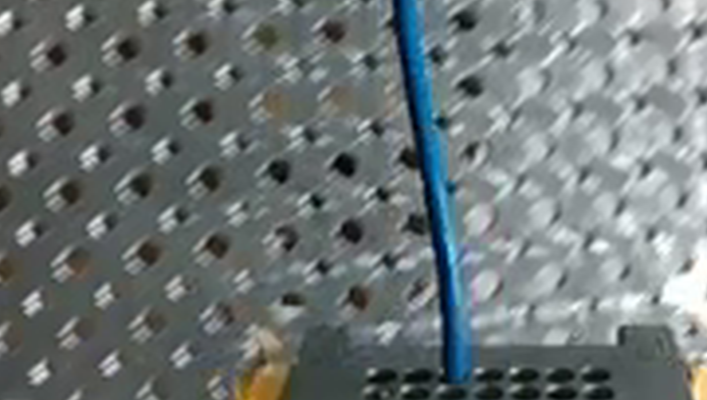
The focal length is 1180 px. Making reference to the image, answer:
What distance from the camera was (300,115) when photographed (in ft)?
1.163

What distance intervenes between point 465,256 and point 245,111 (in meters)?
0.078

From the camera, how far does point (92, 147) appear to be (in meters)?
0.354

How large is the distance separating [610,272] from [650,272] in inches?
0.47

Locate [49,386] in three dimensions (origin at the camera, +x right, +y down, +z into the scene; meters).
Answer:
(-0.087, 0.054, 0.351)

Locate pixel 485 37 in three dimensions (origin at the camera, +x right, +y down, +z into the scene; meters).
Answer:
(0.040, -0.049, 0.356)

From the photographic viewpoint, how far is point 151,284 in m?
0.352

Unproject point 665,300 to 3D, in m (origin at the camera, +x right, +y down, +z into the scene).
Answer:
(0.096, 0.031, 0.354)

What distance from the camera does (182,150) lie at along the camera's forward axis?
1.160ft

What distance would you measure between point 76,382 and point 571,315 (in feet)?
0.483

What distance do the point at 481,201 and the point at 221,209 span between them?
0.252 ft

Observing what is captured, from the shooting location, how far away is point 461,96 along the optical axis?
356mm

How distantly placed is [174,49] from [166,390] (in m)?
0.100

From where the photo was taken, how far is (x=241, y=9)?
0.355 m

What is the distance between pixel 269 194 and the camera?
1.160ft

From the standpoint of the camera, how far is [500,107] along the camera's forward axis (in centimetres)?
35.5

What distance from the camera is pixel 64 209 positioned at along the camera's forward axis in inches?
13.88

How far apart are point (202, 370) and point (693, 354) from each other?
5.84 inches
